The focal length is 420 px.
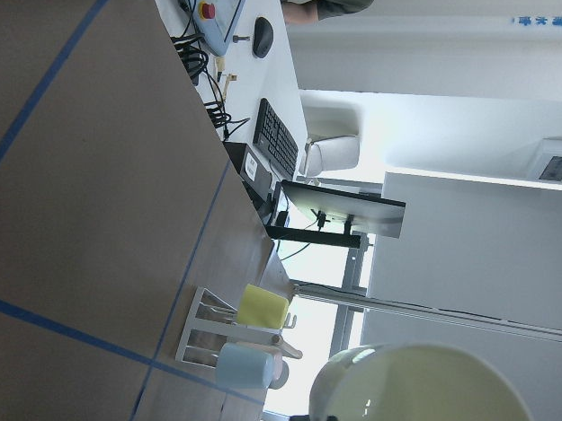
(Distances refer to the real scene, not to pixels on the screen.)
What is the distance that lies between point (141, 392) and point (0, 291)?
32.4 centimetres

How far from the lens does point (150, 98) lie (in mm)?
565

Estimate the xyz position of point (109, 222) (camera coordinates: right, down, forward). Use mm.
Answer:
(-211, 14, 515)

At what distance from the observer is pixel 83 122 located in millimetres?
455

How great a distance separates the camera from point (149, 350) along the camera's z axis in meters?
0.640

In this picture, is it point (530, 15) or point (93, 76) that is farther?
point (530, 15)

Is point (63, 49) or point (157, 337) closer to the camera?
point (63, 49)

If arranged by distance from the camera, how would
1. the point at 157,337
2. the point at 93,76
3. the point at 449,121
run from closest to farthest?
1. the point at 93,76
2. the point at 157,337
3. the point at 449,121

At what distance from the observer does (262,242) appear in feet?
3.606

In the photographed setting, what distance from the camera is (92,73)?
1.507ft

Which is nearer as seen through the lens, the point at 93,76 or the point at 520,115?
the point at 93,76

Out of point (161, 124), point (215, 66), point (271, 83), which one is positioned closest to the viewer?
point (161, 124)

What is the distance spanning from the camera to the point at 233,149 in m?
1.007

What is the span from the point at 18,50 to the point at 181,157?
301mm

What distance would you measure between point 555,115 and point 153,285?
2.272 metres

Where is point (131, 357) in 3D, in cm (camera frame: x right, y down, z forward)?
(-21.3, 21.0, 59.5)

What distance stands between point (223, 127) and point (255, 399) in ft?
2.584

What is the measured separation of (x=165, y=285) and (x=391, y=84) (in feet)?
6.456

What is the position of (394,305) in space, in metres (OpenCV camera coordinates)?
(0.376, 0.317, 1.384)

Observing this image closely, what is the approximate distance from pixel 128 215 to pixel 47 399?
0.750ft

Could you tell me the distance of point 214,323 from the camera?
73.0 centimetres

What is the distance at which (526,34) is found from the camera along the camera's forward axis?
84.66 inches

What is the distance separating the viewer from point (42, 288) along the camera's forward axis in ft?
1.407
